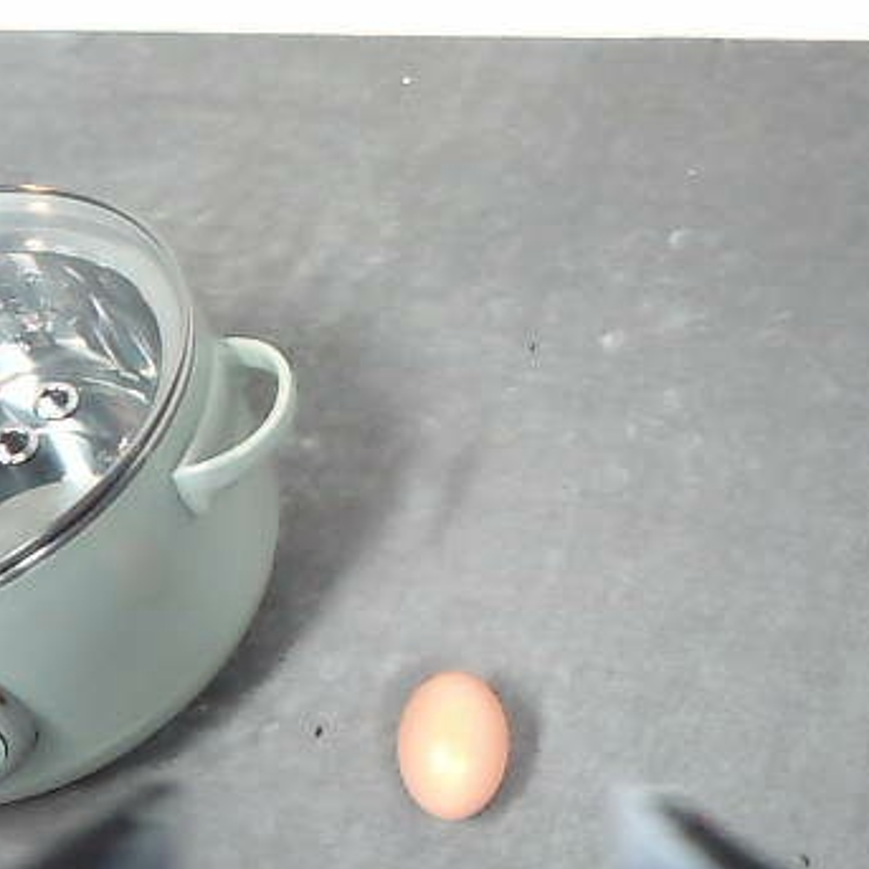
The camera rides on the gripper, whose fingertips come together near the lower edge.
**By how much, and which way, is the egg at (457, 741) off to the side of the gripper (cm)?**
right 1.3 cm

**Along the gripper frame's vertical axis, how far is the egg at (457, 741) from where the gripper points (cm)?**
down 13.2 cm

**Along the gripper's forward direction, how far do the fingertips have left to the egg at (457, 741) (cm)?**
about 26.5 cm

